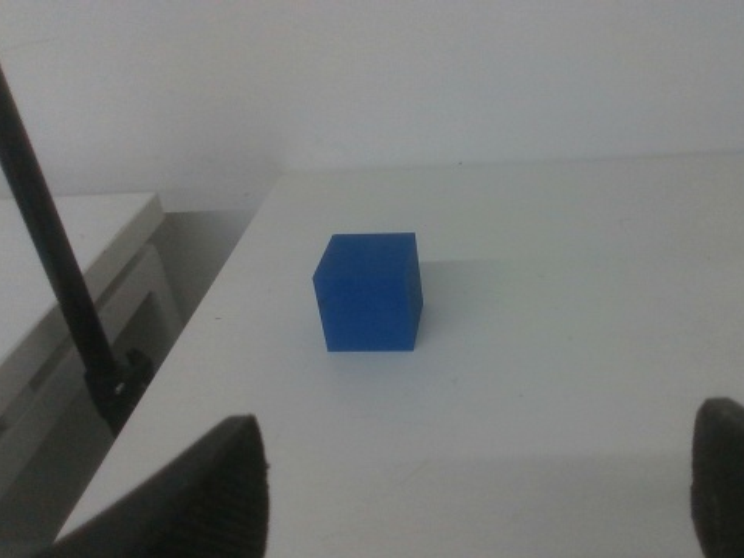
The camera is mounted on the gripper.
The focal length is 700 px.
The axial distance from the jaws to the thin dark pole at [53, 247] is 299 millimeters.
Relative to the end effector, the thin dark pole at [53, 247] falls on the left.
